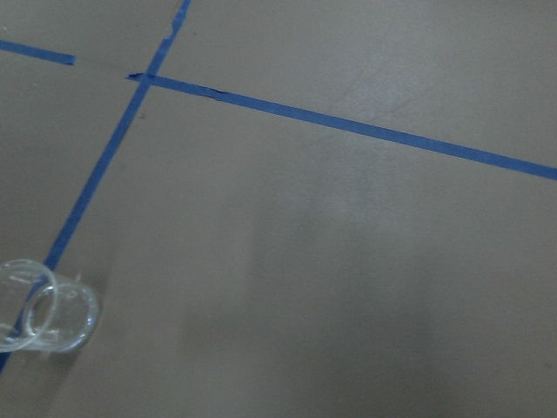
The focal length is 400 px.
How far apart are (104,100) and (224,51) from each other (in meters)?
0.111

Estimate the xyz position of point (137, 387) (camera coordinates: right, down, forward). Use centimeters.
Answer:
(-9.2, 11.6, 25.9)

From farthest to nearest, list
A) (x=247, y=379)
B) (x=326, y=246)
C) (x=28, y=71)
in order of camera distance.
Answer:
(x=28, y=71)
(x=326, y=246)
(x=247, y=379)

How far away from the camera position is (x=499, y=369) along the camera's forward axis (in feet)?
0.848

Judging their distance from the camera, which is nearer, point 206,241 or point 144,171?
point 206,241

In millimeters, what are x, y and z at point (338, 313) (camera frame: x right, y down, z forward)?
(40, 72, 273)

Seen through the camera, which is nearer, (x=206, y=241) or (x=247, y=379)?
(x=247, y=379)

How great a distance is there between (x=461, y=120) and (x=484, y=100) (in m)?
0.029

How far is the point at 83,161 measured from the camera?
1.048ft

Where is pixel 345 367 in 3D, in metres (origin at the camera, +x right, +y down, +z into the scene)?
(0.042, 0.104, 0.261)

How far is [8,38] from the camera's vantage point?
368mm

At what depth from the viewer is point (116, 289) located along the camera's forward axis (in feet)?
0.925

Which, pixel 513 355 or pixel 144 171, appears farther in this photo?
pixel 144 171

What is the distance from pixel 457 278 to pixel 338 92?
0.566 ft

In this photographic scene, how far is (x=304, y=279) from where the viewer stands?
0.282 m

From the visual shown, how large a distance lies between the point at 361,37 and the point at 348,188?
0.147m

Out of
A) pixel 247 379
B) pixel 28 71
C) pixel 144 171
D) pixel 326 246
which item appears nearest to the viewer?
pixel 247 379

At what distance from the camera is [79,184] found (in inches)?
12.29

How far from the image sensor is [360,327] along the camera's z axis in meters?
0.270

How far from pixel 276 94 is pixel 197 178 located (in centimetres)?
9.8

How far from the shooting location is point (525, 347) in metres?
0.263

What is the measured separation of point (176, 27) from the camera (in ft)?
1.204

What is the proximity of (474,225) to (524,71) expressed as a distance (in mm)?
152
